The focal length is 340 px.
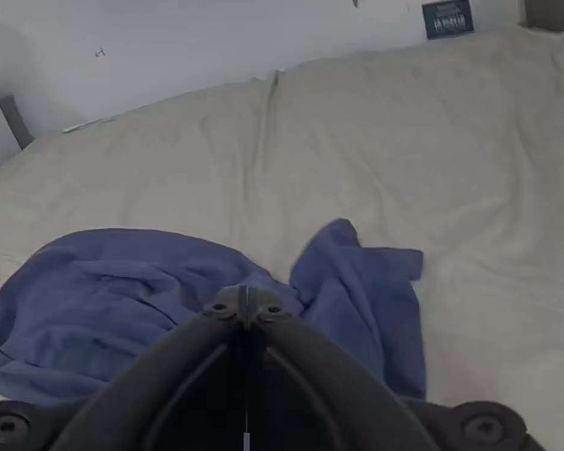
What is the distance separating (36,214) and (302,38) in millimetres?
955

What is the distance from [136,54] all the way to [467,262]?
4.137 ft

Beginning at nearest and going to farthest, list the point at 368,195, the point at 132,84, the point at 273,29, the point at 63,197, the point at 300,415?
1. the point at 300,415
2. the point at 368,195
3. the point at 63,197
4. the point at 273,29
5. the point at 132,84

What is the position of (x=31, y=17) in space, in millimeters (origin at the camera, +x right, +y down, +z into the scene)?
(-1065, -825, 992)

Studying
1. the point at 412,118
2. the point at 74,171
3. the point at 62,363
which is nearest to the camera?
the point at 62,363

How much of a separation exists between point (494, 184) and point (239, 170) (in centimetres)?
40.0

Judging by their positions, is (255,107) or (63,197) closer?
(63,197)

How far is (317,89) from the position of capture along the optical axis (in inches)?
31.40

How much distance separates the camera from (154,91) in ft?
3.900

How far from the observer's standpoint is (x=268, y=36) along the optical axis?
1.024 meters

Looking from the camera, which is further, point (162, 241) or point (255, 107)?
point (255, 107)

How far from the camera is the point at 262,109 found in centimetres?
78.5

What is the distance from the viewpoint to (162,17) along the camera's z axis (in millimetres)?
999

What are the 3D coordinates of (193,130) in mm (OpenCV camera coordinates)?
(-214, -226, 790)

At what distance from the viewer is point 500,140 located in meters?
0.439

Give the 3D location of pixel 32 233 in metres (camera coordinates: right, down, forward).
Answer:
(-0.491, 0.045, 0.572)

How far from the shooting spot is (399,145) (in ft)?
1.669

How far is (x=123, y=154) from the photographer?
78.8 cm

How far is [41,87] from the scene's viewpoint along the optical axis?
1215 millimetres

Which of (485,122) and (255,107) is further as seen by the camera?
(255,107)

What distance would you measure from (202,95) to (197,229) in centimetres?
69.5

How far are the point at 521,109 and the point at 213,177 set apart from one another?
55.1cm

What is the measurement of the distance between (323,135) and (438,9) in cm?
76.0
